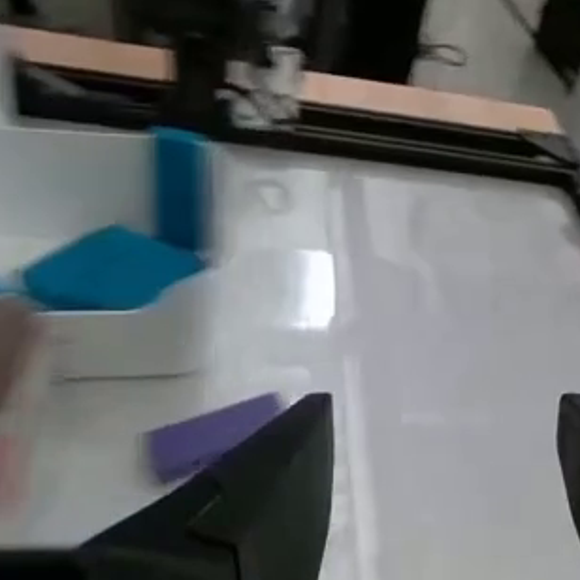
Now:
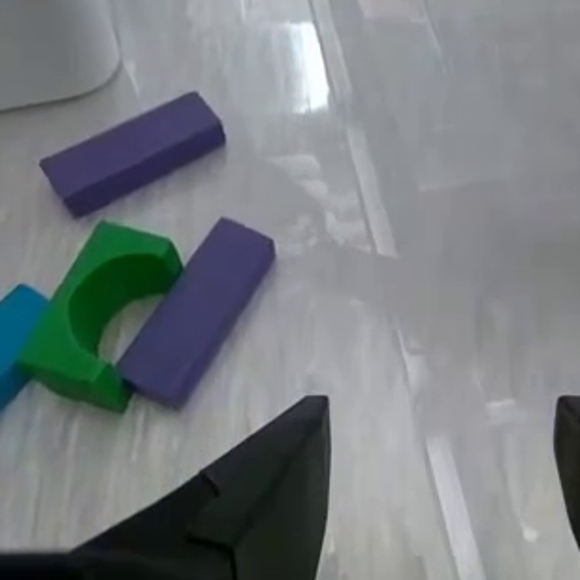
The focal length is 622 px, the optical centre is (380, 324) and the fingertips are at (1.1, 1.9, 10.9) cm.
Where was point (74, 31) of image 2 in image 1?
[192, 333]
